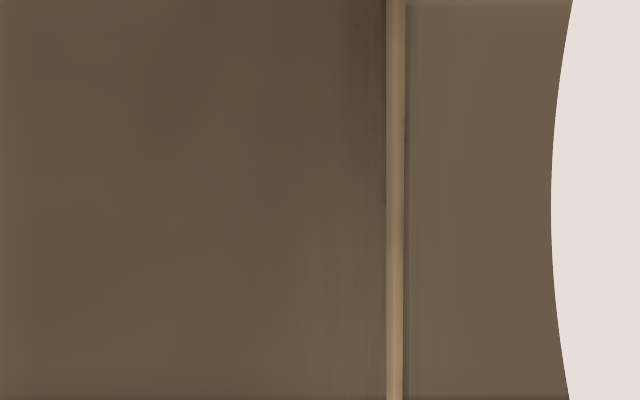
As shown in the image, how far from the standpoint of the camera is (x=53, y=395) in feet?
0.24

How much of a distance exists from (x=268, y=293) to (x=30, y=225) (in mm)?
136

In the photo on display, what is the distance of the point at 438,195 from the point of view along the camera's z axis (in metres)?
0.07

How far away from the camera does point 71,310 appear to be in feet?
0.26

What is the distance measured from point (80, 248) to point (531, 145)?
0.09 meters

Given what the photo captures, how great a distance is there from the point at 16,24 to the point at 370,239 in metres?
0.78

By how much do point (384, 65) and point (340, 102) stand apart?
1.07m

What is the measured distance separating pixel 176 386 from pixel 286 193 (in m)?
0.13

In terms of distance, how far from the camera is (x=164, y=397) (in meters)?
0.11

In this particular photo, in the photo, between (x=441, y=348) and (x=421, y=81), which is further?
(x=421, y=81)

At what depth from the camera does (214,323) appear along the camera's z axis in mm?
137

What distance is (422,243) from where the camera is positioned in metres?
0.12

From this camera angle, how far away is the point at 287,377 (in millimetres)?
226

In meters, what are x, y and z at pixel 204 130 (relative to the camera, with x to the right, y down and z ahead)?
(-0.044, -0.026, 0.130)

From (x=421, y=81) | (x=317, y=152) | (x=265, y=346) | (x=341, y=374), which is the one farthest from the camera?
(x=341, y=374)

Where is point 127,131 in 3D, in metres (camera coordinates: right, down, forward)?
(-0.052, -0.019, 0.093)

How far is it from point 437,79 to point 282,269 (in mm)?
166

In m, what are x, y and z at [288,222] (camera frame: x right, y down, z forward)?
(-0.021, 0.015, 0.226)

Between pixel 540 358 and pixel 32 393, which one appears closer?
pixel 540 358

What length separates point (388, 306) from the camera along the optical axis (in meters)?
1.68

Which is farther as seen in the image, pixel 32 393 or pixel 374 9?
pixel 374 9

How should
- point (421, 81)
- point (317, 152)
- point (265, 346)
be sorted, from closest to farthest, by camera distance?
point (421, 81) < point (265, 346) < point (317, 152)

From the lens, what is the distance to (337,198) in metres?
0.40
